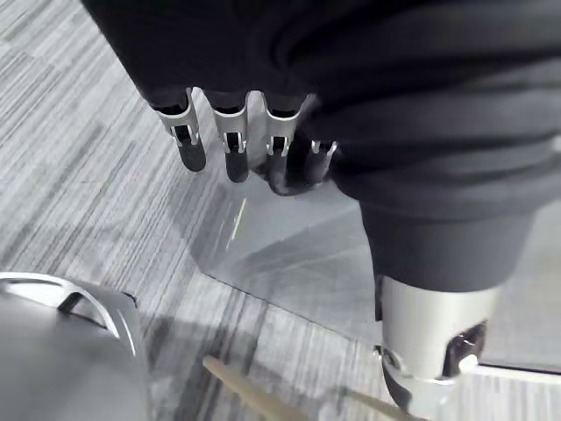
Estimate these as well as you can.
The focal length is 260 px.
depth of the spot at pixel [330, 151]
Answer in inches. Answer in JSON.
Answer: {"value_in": 4}
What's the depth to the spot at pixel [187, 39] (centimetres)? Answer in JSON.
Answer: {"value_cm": 6}
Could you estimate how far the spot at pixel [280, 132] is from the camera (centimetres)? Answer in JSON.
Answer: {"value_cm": 13}
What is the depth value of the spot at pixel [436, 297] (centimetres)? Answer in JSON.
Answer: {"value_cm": 8}
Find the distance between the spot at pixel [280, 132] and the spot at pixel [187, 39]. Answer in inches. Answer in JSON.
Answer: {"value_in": 3}
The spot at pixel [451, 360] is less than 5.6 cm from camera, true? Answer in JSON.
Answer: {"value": false}
